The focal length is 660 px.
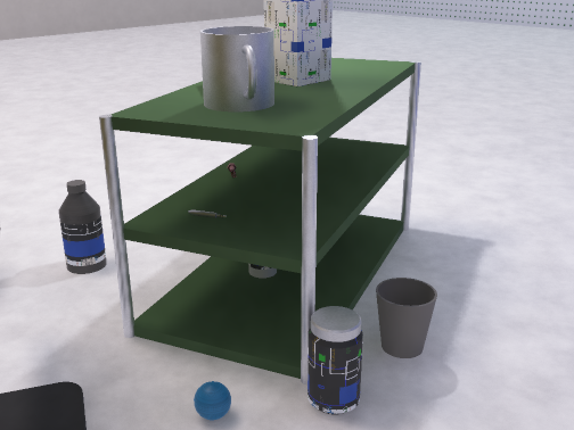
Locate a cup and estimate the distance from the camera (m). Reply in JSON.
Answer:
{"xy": [403, 320], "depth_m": 0.831}

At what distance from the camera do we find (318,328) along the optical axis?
2.366 ft

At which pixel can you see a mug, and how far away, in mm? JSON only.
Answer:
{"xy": [238, 67], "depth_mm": 787}

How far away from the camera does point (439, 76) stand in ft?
8.79

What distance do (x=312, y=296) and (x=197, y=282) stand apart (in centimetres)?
30.7

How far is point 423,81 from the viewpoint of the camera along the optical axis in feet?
8.52

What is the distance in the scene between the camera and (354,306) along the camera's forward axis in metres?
0.98

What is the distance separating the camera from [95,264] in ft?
3.56

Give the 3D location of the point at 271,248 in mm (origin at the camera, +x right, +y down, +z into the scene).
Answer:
(-19, 40, 789)

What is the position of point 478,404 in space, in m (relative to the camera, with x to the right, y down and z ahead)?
(0.224, 0.222, 0.777)

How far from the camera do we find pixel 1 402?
75.9cm

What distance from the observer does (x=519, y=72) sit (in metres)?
2.75

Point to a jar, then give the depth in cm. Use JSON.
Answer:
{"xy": [335, 360], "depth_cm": 72.3}

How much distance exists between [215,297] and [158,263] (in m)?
0.19

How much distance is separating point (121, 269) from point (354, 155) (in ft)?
1.54

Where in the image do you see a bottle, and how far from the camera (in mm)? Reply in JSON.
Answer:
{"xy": [82, 230], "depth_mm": 1054}

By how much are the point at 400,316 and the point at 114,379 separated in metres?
0.37

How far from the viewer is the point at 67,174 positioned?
156.2 cm
